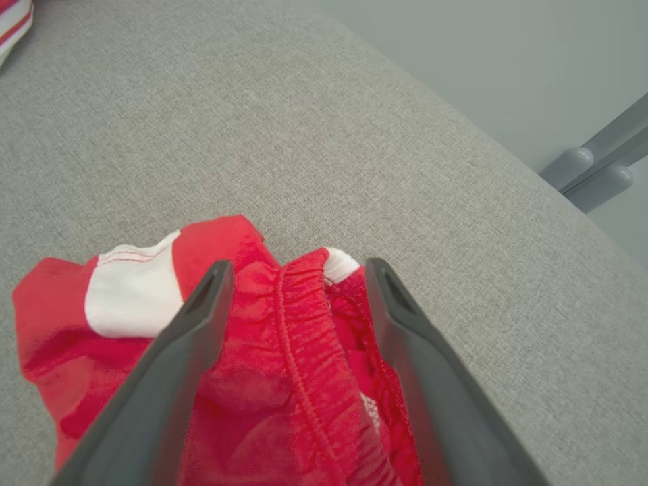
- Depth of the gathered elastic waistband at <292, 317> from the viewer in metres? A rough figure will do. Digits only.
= 0.11
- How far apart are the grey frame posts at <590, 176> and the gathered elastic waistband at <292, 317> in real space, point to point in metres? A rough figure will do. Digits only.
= 0.56
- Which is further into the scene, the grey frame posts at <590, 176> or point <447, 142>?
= grey frame posts at <590, 176>
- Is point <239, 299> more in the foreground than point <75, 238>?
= yes
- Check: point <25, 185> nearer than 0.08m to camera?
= no
